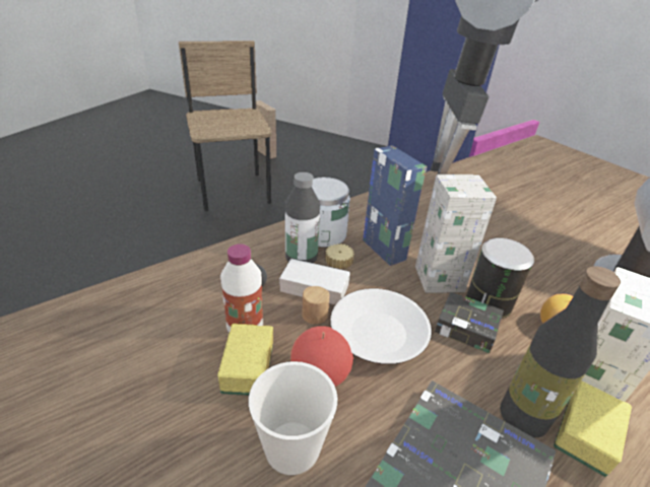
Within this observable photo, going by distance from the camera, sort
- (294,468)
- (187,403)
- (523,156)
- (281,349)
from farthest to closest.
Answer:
(523,156)
(281,349)
(187,403)
(294,468)

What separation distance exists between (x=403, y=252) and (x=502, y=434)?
34.6cm

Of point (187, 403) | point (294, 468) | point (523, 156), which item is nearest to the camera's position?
point (294, 468)

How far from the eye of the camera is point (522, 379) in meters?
0.495

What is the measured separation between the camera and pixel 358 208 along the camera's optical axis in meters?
0.929

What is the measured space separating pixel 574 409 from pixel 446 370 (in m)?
0.154

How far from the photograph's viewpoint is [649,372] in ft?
2.005

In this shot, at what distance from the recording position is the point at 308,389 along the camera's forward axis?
486 mm

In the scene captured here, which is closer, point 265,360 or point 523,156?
point 265,360

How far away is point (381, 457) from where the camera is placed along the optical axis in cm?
49.2

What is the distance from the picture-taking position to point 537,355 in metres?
0.466

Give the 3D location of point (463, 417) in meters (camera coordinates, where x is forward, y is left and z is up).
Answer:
(0.518, -0.166, -0.209)

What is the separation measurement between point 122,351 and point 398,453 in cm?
38.6

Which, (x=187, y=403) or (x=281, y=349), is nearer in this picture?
(x=187, y=403)

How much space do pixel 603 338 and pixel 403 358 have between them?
9.35 inches

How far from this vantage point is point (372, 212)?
778mm

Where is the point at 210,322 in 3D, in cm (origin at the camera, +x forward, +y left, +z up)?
(64.4, 17.0, -11.7)

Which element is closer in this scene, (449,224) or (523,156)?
(449,224)

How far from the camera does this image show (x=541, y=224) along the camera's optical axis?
916mm

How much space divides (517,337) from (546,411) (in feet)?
0.574

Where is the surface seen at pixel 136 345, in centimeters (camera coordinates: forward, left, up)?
(60.1, 26.2, -14.2)

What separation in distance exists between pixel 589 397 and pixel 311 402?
0.342m

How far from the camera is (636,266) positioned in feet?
2.267
